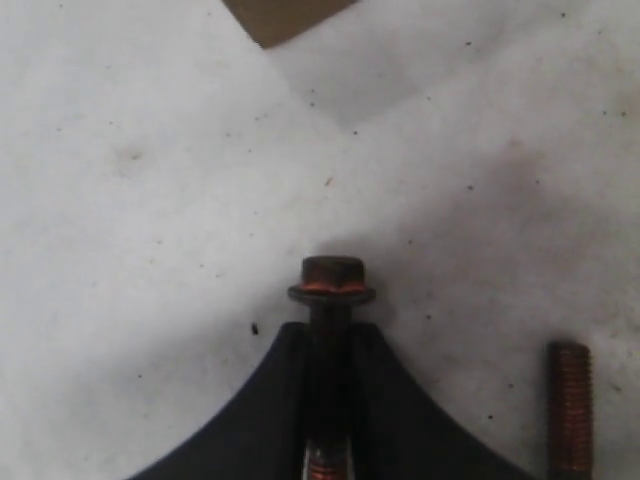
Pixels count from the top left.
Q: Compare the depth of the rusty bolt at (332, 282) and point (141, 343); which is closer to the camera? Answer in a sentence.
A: Looking at the rusty bolt at (332, 282) and point (141, 343), the camera sits closer to the rusty bolt at (332, 282).
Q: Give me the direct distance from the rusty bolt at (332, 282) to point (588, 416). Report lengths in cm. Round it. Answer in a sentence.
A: From the rusty bolt at (332, 282) to point (588, 416) it is 6 centimetres.
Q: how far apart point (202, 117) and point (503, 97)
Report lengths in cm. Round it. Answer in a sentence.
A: Between point (202, 117) and point (503, 97), the distance is 7 centimetres.
